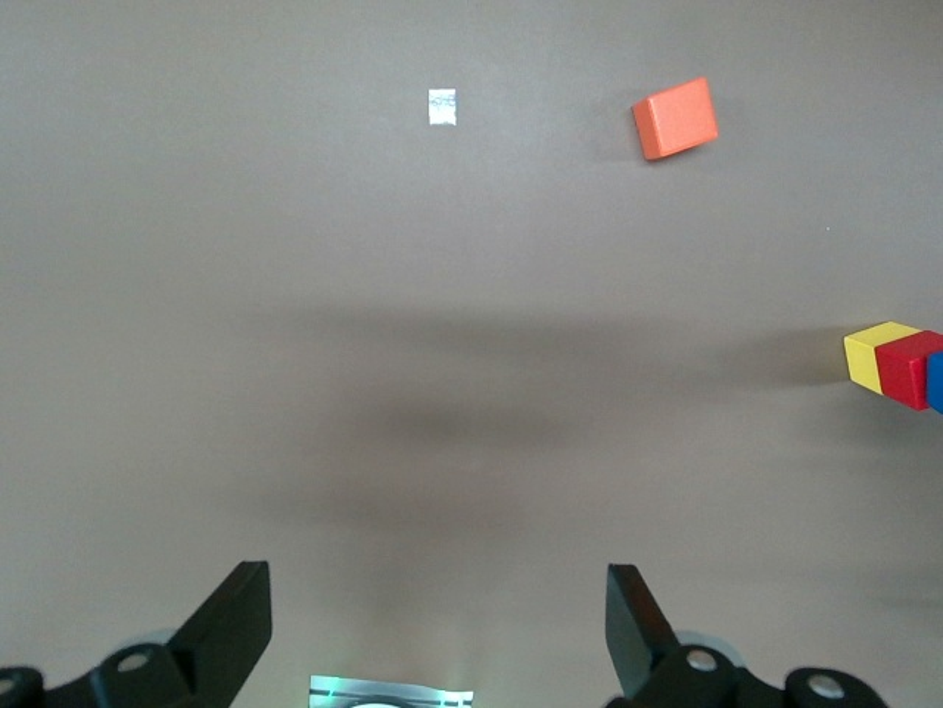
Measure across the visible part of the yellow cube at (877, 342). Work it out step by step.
Real size: about 6.5 cm
Opposite edges: (854, 381), (890, 322)
Size in the image = sqrt((890 - 854)^2 + (381 - 322)^2) = 69 px
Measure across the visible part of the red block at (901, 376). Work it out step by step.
Real size: about 6.0 cm
Opposite edges: (895, 399), (912, 335)
Size in the image = sqrt((912 - 895)^2 + (399 - 335)^2) = 66 px
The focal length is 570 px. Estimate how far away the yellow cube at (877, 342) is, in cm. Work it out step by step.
Distance from the camera = focal length * real size / size in the image = 570 * 6.5 / 69 = 53.7 cm
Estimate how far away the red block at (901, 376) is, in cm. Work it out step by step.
Distance from the camera = focal length * real size / size in the image = 570 * 6.0 / 66 = 51.8 cm
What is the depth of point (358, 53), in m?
0.49
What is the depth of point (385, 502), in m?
0.62
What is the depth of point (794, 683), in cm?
9.8
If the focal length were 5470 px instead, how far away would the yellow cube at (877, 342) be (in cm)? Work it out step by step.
Distance from the camera = focal length * real size / size in the image = 5470 * 6.5 / 69 = 515.3 cm
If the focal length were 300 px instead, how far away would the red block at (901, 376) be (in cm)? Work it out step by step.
Distance from the camera = focal length * real size / size in the image = 300 * 6.0 / 66 = 27.3 cm
